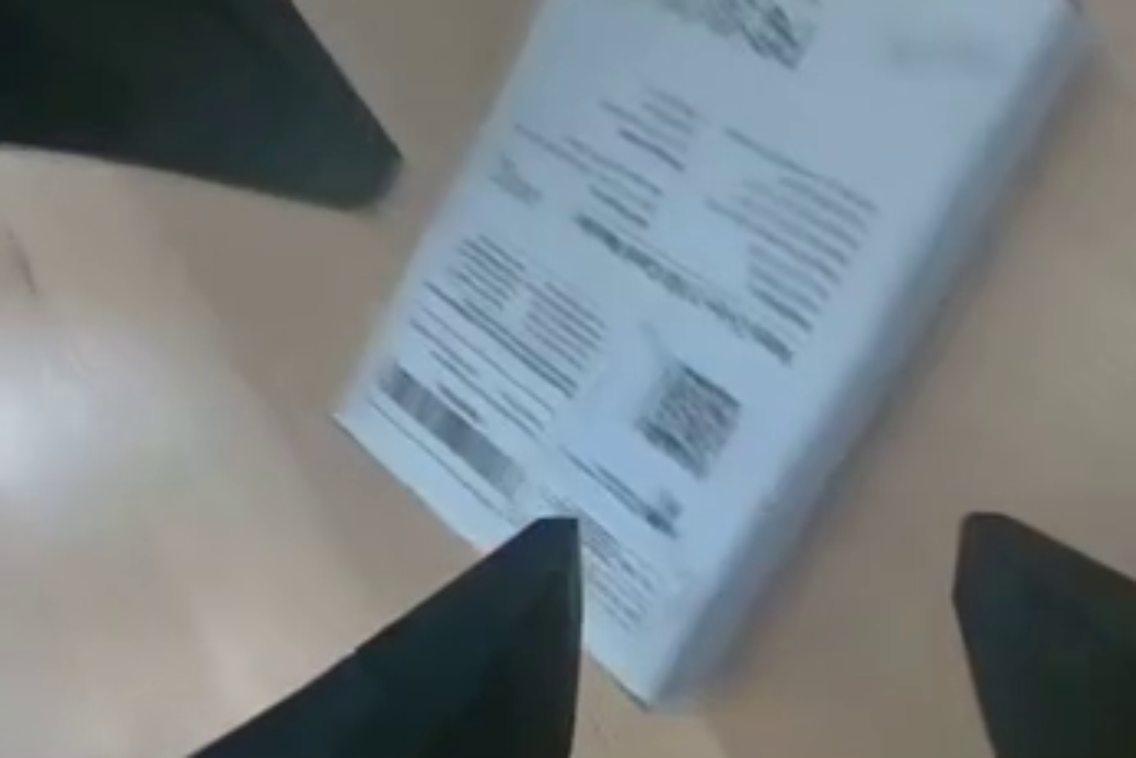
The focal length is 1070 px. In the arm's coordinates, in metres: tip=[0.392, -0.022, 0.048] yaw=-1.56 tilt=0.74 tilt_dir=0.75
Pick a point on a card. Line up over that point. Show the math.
Card: pixel (704, 270)
Going straight down, the gripper lands at: (935, 576)
Error right in the image ≈ -0.028 m
Error up in the image ≈ 0.044 m
Image right, in the arm's axes = (cos(yaw), sin(yaw)) = (cos(-1.56), sin(-1.56)) = (0.011, -1.000)
Image up, in the arm's axes = (-sin(yaw), cos(yaw)) = (1.000, 0.011)
Move = error right × image right + error up × image up = -0.028 × (0.011, -1.000) + 0.044 × (1.000, 0.011) = (0.044, 0.028) m
Target = tip + move = (0.392, -0.022) + (0.044, 0.028) = (0.436, 0.006) m
Distance to move = √(0.044² + 0.028²) = 0.052 m
Lined up to begin with (within 0.02 m)? 0.052 ≥ 0.02, so no
